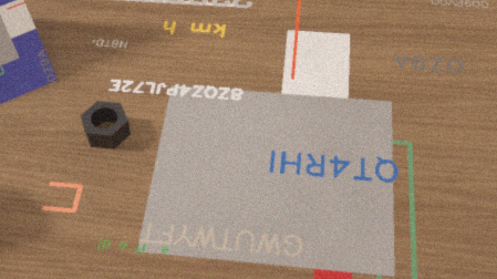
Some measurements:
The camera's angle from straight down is 39 deg.
